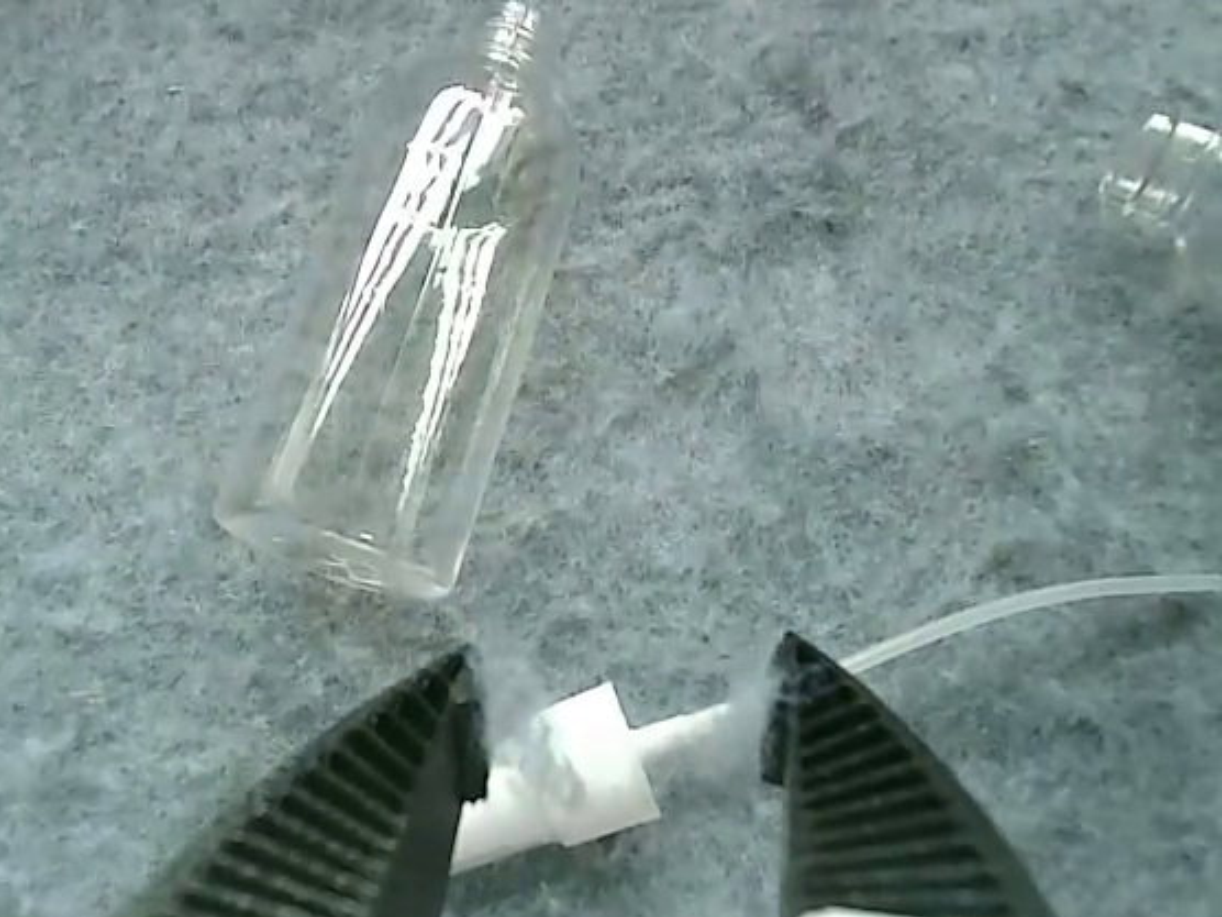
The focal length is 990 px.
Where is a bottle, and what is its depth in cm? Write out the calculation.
Pixel: (359, 471)
Edges: (315, 253), (534, 326)
Apparent size = sqrt((534 - 315)^2 + (326 - 253)^2) = 231 px
True size: about 4.9 cm
Depth = focal length * true size / apparent size = 990 * 4.9 / 231 = 21.0 cm
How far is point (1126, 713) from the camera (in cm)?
17.1
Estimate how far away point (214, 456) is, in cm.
19.4
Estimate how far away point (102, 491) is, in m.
0.193
